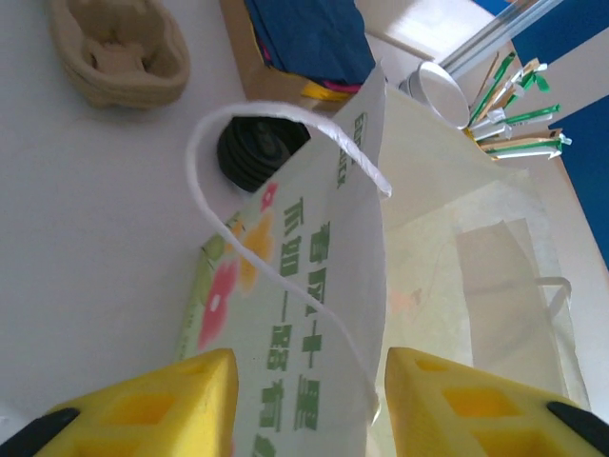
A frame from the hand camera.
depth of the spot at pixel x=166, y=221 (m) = 0.356
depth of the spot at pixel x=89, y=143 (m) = 0.340
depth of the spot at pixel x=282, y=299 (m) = 0.169
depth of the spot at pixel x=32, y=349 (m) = 0.267
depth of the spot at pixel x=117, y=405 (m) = 0.067
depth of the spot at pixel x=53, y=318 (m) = 0.280
